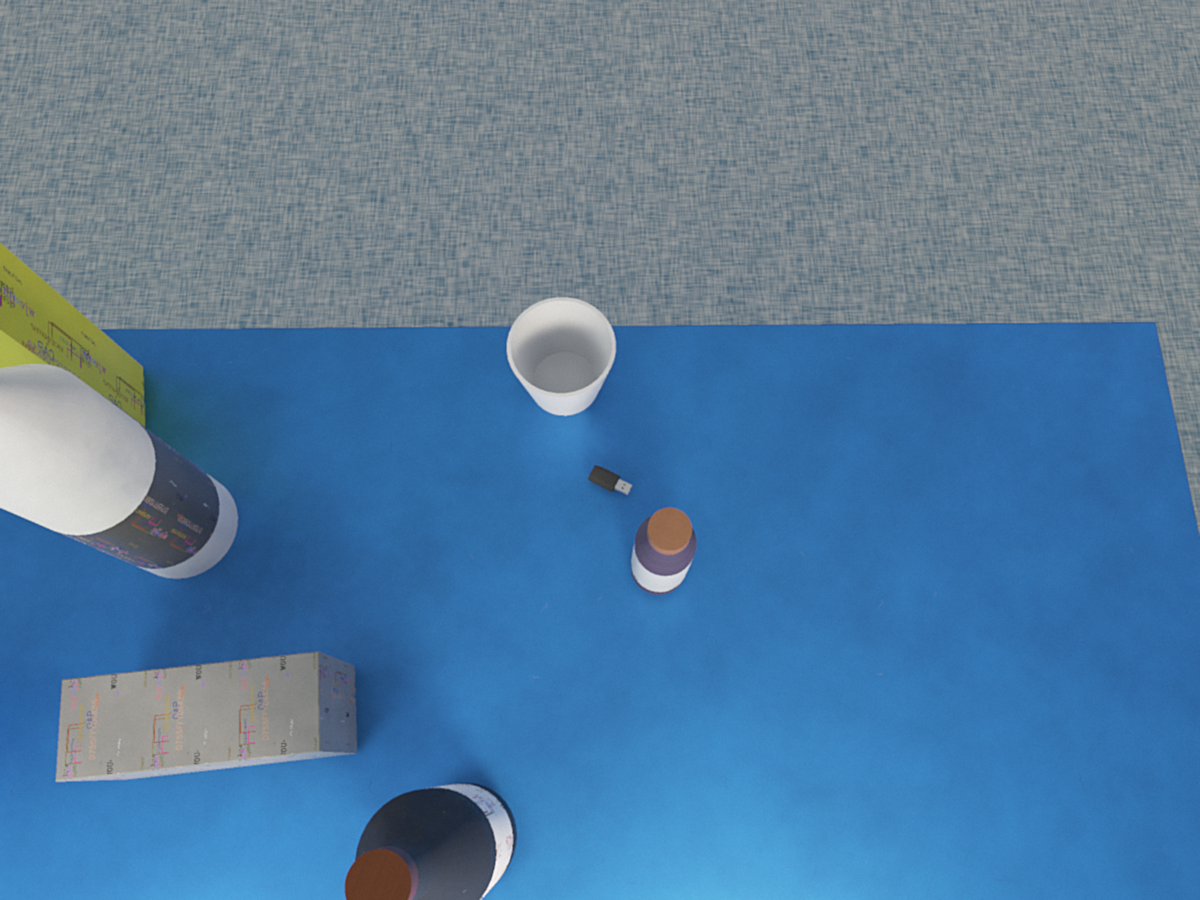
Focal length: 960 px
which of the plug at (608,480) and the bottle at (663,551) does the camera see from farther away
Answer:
plug
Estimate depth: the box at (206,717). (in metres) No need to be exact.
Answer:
0.64
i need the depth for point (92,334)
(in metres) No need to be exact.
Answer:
0.75
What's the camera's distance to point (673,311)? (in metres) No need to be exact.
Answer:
1.65
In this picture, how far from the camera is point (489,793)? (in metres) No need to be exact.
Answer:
0.68
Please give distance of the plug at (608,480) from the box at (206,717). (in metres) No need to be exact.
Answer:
0.34
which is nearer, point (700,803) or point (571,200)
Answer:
point (700,803)
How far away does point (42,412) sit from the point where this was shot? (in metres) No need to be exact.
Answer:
0.54
